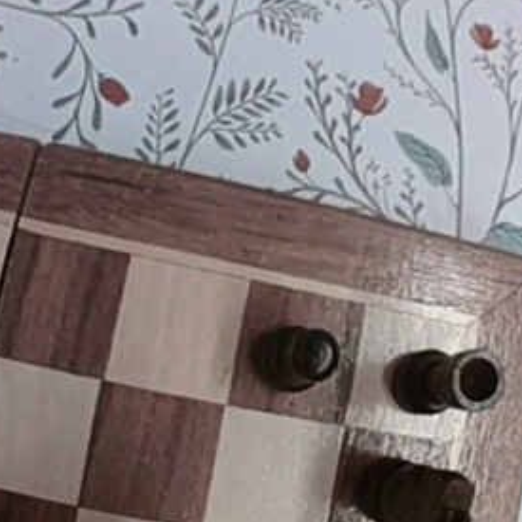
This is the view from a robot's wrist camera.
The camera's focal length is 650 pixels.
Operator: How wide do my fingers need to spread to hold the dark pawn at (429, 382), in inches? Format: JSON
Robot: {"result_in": 0.4}
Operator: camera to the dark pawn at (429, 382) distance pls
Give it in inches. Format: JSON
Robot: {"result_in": 5.7}
